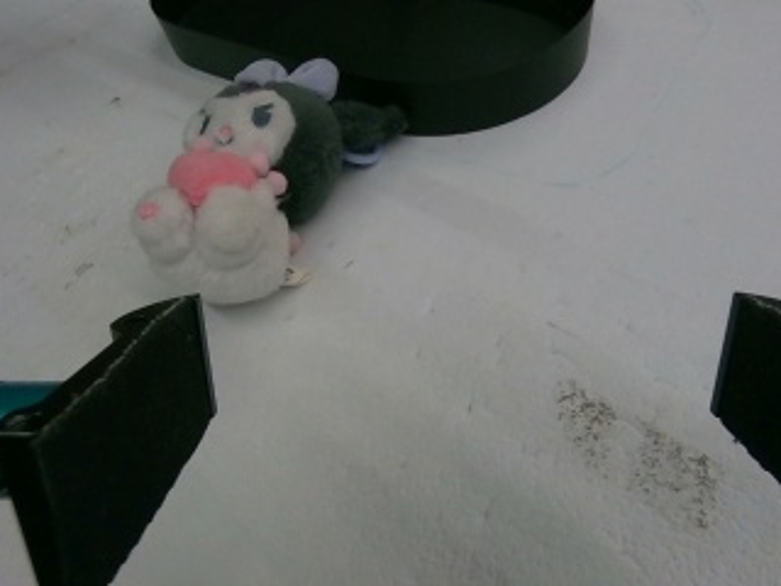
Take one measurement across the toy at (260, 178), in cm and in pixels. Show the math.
True size ≈ 6.4 cm
Endpoints: (183, 128), (316, 214)
Apparent size = √((316 - 183)² + (214 - 128)²) = 158 px
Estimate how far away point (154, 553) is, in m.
0.16
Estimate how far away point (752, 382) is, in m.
0.09
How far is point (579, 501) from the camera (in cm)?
15.3
